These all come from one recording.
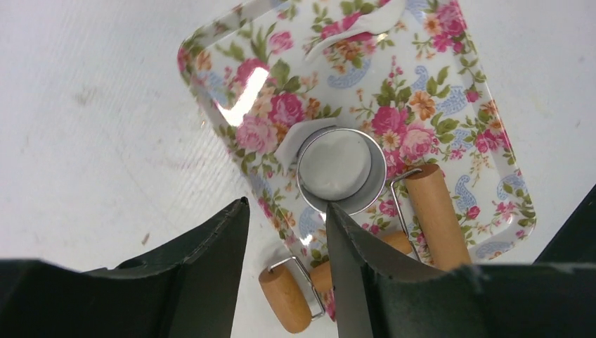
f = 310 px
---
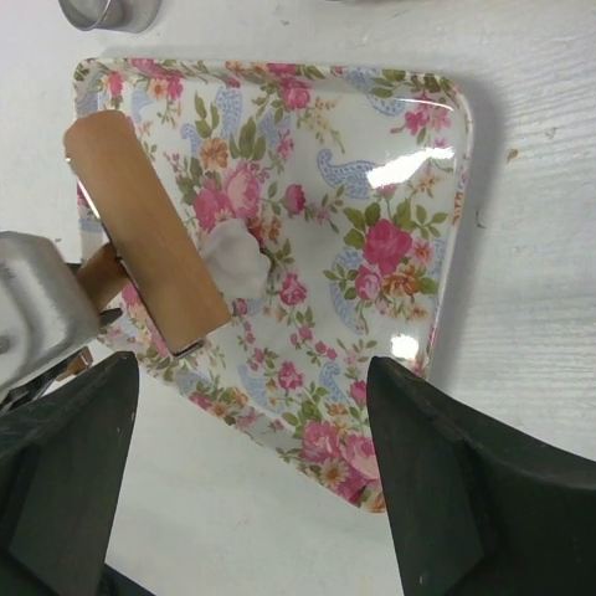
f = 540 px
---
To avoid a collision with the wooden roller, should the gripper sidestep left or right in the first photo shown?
left
